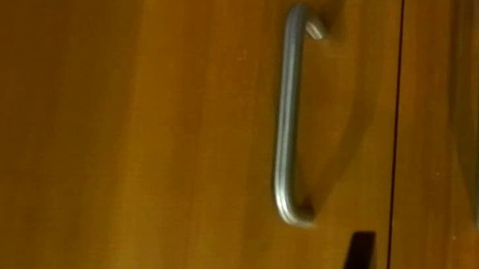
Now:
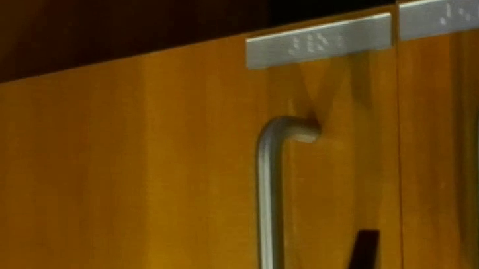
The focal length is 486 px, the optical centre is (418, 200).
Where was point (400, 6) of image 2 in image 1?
out of view
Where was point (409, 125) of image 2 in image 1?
[411, 30]
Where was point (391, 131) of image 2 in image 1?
[394, 35]
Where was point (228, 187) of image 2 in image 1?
[228, 75]
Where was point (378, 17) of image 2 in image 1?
out of view
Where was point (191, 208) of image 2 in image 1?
[184, 93]
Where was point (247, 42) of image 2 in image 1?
out of view
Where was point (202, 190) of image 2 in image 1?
[199, 77]
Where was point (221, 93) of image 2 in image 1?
out of view
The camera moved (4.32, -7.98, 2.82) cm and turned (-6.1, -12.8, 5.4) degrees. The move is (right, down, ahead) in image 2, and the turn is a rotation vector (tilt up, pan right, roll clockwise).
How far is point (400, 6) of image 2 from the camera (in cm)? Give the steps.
Same point in image 1: out of view, so can't triangulate
Estimated depth ≈ 19.5 cm
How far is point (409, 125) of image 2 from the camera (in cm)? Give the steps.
Same point in image 1: (411, 30)
Lens distortion: small
With the camera's turn undone = (411, 30) rotated by (6.1, 12.8, -5.4) degrees = (503, -38)
Shift in y = -38 - 125 = -163 px
Pixels from centre = -38 - 200 = -238 px
Depth = (focal length × move down - pixels from centre × move ahead) / shift = (486 × (-7.98) - (-238) × 2.82) / (-163) = (-3878.28 - (-671.16)) / (-163) = -3207.12 / (-163) = 19.7 cm
